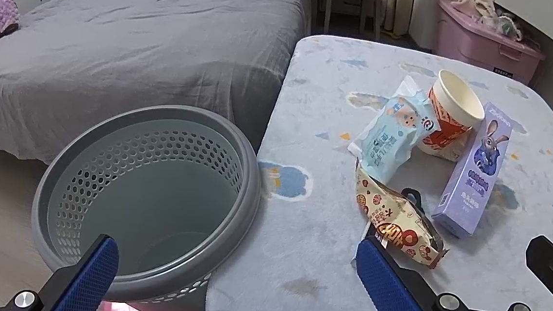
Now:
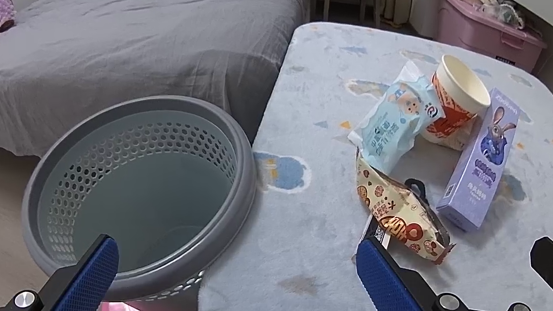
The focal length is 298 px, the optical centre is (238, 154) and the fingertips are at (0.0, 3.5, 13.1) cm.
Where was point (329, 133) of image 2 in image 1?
[330, 144]
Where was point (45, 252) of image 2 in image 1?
[56, 254]
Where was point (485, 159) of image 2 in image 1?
[478, 170]
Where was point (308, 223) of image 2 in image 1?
[309, 229]
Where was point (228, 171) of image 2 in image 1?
[233, 179]
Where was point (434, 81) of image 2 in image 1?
[430, 96]
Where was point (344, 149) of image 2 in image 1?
[344, 159]
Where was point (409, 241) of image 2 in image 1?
[405, 247]
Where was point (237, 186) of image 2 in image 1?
[244, 194]
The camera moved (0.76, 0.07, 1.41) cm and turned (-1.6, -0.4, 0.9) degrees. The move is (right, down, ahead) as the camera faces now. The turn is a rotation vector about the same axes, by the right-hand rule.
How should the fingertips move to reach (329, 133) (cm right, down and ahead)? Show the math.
In image 1: (330, 144)
Lens distortion: small
Corrected for the turn = (330, 144) rotated by (1.6, 0.4, -0.9) degrees = (332, 134)
Disparity in x = 332 - 329 = 3 px, too small to triangulate
Estimated depth ≈ 34.4 cm
Right of the camera ≈ 10.9 cm
Down from the camera ≈ -2.5 cm
From the fingertips = (right, down, depth) - fingertips = (10.9, -2.5, 34.4) - (0.0, 3.5, 13.1) = (10.9, -6.0, 21.3) cm
If I closed now, would that point be between the fingertips? no
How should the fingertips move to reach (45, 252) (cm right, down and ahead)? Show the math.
In image 1: (56, 254)
Lens distortion: too large to triangulate
Estimated depth ≈ 22.6 cm
Right of the camera ≈ -18.1 cm
Down from the camera ≈ 9.2 cm
From the fingertips = (right, down, depth) - fingertips = (-18.1, 9.2, 22.6) - (0.0, 3.5, 13.1) = (-18.1, 5.7, 9.5) cm
If I closed now, would that point be between the fingertips? no
